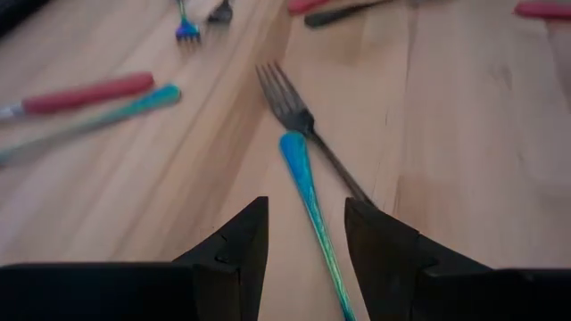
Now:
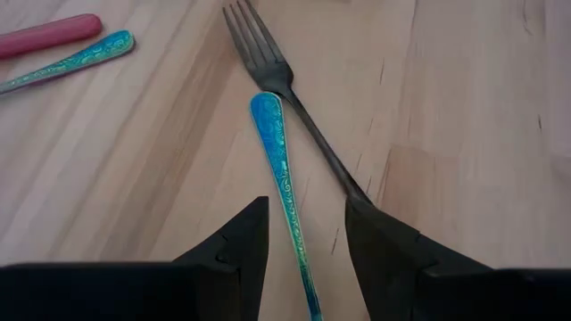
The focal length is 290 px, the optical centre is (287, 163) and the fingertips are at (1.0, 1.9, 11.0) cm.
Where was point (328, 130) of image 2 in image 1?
[348, 161]
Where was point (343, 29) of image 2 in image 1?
[352, 83]
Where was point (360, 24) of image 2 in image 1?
[366, 79]
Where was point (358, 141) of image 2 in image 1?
[372, 169]
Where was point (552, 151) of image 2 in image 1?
[533, 176]
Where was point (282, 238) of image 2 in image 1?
[314, 252]
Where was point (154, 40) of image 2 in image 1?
[196, 92]
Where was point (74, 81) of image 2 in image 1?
[129, 124]
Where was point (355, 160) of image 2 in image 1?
[371, 185]
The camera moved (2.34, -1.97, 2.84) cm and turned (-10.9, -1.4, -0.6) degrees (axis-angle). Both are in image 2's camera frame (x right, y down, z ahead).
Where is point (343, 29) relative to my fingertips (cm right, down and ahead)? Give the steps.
Match in image 1: (352, 83)
Lens distortion: small
Without the rotation = (352, 83) rotated by (10.9, 1.4, 0.6) degrees = (366, 20)
Parallax in x = 366 - 343 = 23 px
Pixels from centre = 366 - 287 = 79 px
Depth = (focal length * move right - pixels from centre * move ahead) / parallax = (290 * 2.34 - 79 * 2.84) / 23 = (678.6 - 224.36) / 23 = 454.24 / 23 = 19.7 cm
Right of the camera = (x - centre x) * depth / focal length = (343 - 287) * 19.7 / 290 = 3.8 cm
Down from the camera = (y - centre y) * depth / focal length = (29 - 163) * 19.7 / 290 = -9.1 cm
Offset = (right, down, depth) - fingertips = (3.8, -9.1, 19.7) - (1.0, 1.9, 11.0) = (2.8, -11.0, 8.7) cm
Between the fingers? no
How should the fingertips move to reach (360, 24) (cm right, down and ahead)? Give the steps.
Match in image 1: (366, 79)
Lens distortion: small
Without the rotation = (366, 79) rotated by (10.9, 1.4, 0.6) degrees = (381, 15)
Parallax in x = 381 - 360 = 21 px
Pixels from centre = 381 - 287 = 94 px
Depth = (focal length * move right - pixels from centre * move ahead) / parallax = (290 * 2.34 - 94 * 2.84) / 21 = (678.6 - 266.96) / 21 = 411.64 / 21 = 19.6 cm
Right of the camera = (x - centre x) * depth / focal length = (360 - 287) * 19.6 / 290 = 4.9 cm
Down from the camera = (y - centre y) * depth / focal length = (24 - 163) * 19.6 / 290 = -9.4 cm
Offset = (right, down, depth) - fingertips = (4.9, -9.4, 19.6) - (1.0, 1.9, 11.0) = (3.9, -11.3, 8.6) cm
Between the fingers? no
